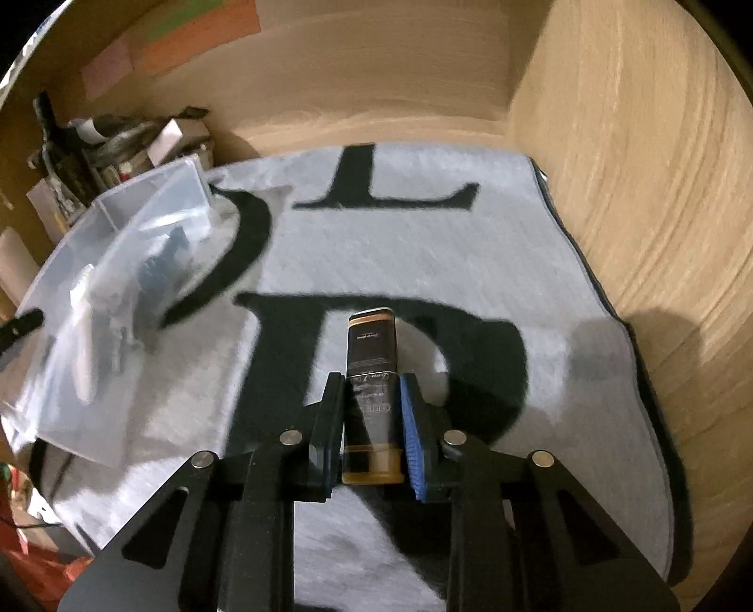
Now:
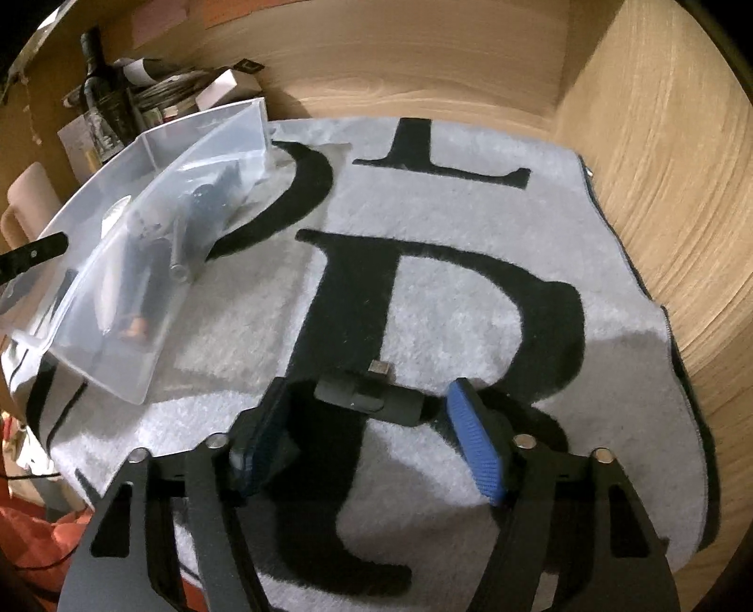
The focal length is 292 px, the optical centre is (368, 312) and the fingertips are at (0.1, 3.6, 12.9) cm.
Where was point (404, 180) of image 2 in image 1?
[340, 221]
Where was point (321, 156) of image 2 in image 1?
[262, 203]
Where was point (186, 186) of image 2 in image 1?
[138, 253]
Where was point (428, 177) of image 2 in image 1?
[364, 214]
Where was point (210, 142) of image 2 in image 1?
[156, 204]
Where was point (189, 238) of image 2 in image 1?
[143, 309]
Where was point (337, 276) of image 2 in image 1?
[267, 342]
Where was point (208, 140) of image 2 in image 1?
[154, 203]
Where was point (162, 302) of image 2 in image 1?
[125, 374]
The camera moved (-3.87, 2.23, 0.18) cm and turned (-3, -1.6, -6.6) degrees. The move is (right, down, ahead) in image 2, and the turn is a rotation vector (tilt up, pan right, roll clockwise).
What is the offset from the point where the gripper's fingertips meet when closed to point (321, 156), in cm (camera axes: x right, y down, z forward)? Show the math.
Match in image 1: (262, 203)
Lens distortion: too large to triangulate
Depth ≈ 26.4 cm
Right of the camera ≈ -4.9 cm
Down from the camera ≈ -16.0 cm
From the fingertips = (right, down, depth) - fingertips = (-4.9, -16.0, 26.4) - (0.1, 3.6, 12.9) = (-5.0, -19.6, 13.5) cm
Between the fingers? no
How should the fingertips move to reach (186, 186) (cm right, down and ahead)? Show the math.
Match in image 1: (138, 253)
Lens distortion: too large to triangulate
Depth ≈ 14.0 cm
Right of the camera ≈ -11.2 cm
Down from the camera ≈ -7.7 cm
From the fingertips = (right, down, depth) - fingertips = (-11.2, -7.7, 14.0) - (0.1, 3.6, 12.9) = (-11.3, -11.3, 1.1) cm
Between the fingers? no
